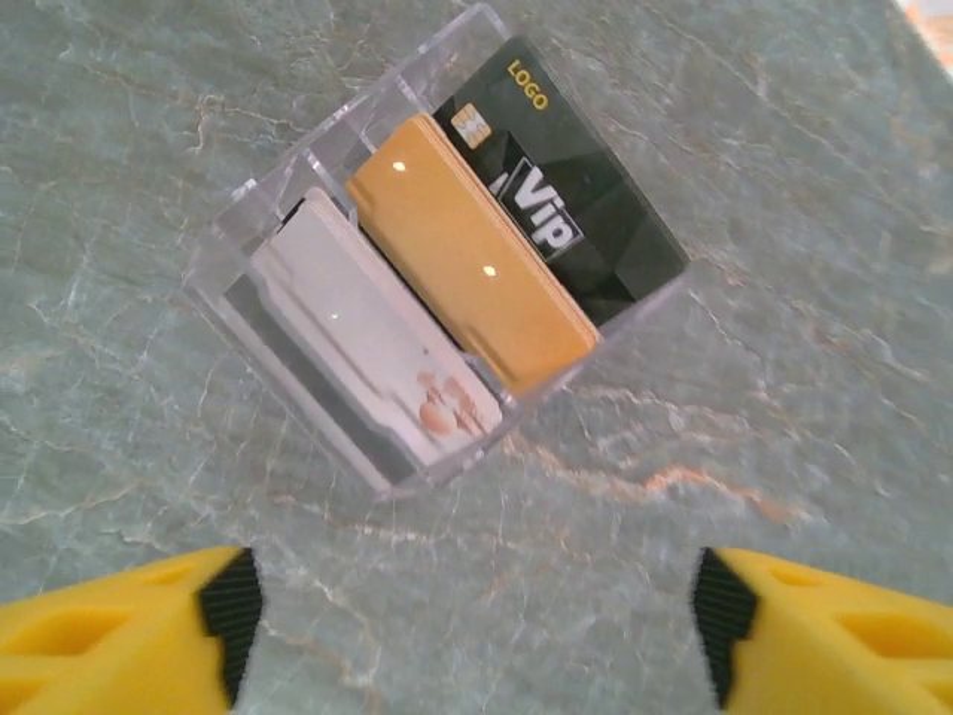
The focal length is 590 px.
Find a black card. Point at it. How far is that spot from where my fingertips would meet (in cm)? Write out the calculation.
Where the fingertips would meet: pixel (476, 575), depth: about 9.4 cm
Black card: pixel (517, 130), depth: about 17.4 cm
Ahead = object depth - fingertip depth = 17.4 - 9.4 = 8.0 cm
Right of the fingertips: about 1.3 cm
Down from the fingertips: about -10.3 cm
Distance = sqrt(ahead^2 + right^2 + down^2) = sqrt(8.0^2 + 1.3^2 + (-10.3)^2) = 13.1 cm
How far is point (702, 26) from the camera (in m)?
0.267
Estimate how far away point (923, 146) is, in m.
0.305
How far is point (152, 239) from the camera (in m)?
0.196
